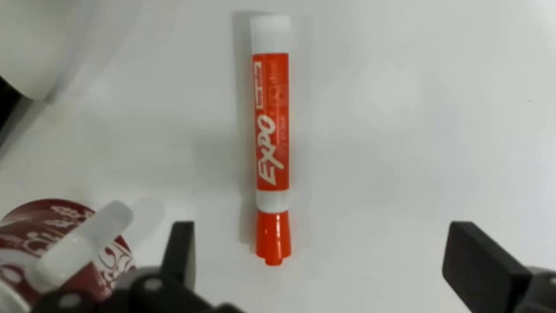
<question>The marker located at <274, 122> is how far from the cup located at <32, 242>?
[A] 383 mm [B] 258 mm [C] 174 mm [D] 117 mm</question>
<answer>[D] 117 mm</answer>
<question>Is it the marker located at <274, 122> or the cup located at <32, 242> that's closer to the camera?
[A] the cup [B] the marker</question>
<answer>[A] the cup</answer>
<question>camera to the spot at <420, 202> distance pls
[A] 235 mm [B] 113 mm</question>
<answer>[A] 235 mm</answer>
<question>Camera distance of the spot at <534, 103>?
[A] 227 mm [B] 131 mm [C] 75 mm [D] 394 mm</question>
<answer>[A] 227 mm</answer>
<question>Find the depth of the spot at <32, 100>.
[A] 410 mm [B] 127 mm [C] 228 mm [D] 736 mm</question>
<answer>[C] 228 mm</answer>
